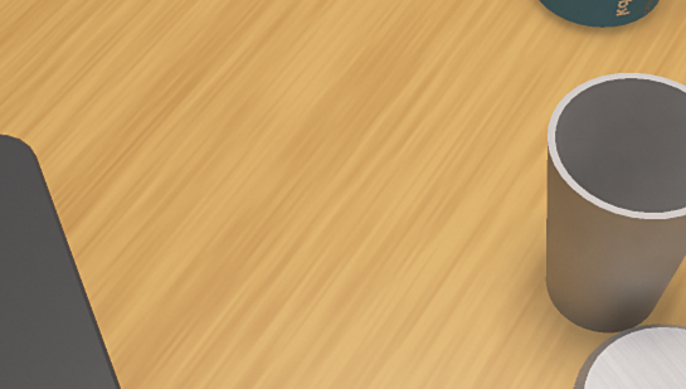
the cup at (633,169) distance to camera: 0.56m.
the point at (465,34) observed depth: 0.68m.
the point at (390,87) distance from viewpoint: 0.66m.
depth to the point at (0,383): 0.55m.
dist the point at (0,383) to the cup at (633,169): 0.30m.
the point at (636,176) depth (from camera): 0.56m.
